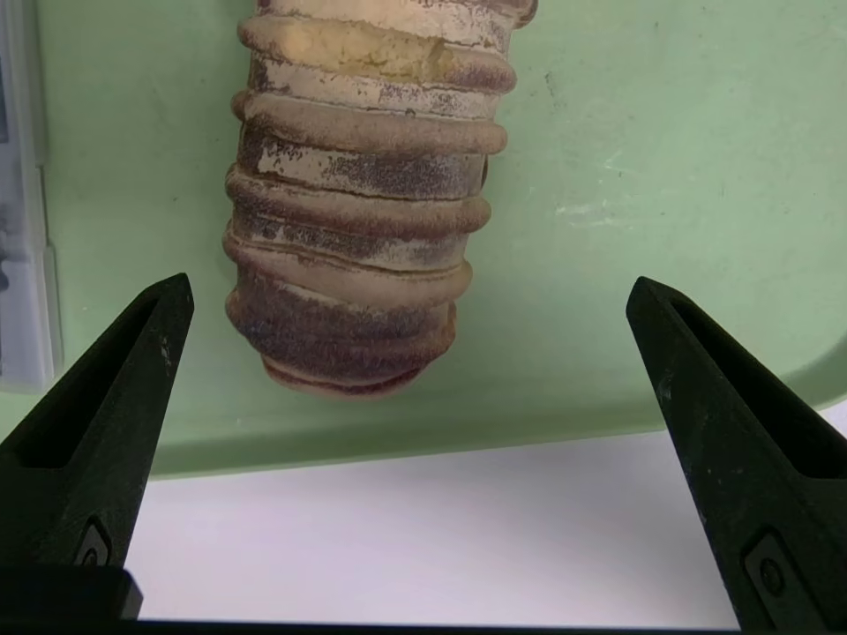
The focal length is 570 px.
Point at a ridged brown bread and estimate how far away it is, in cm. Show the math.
Pixel: (358, 212)
Endpoints: (225, 180), (487, 202)
Size in pixels = √((487 - 225)² + (202 - 180)²) = 263 px
Physical size ≈ 6.6 cm
Depth = focal length × physical size / size in pixels = 570 × 6.6 / 263 = 14.3 cm
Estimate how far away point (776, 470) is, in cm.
7.3
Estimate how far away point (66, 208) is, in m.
0.18
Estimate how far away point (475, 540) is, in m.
0.23
